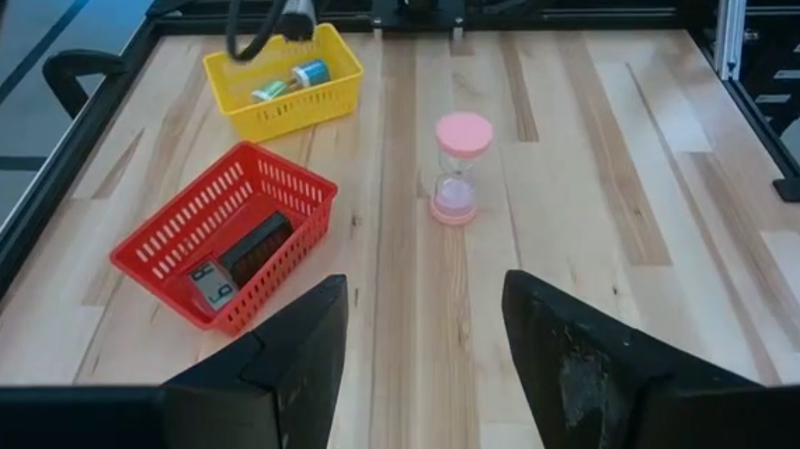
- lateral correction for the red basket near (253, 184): 142 millimetres to the left
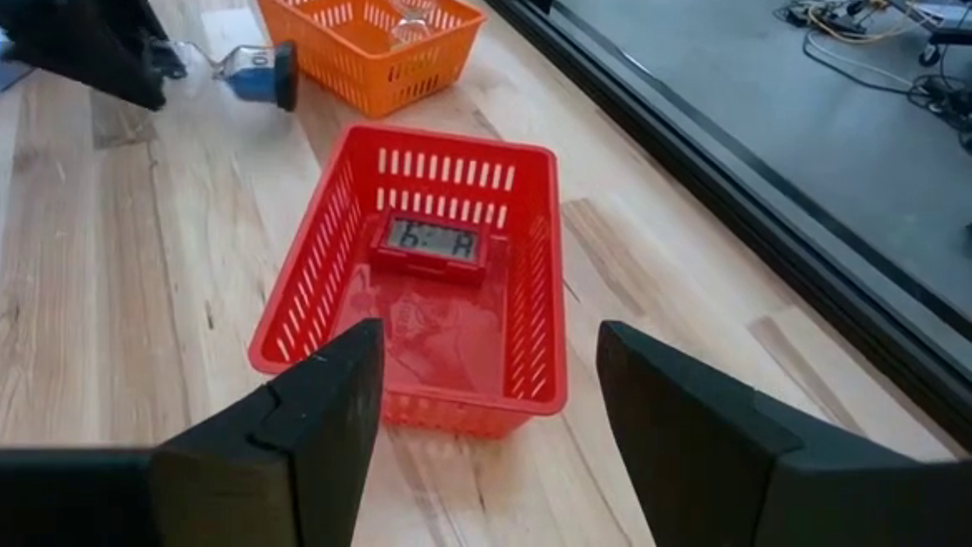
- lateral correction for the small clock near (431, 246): 17 millimetres to the left
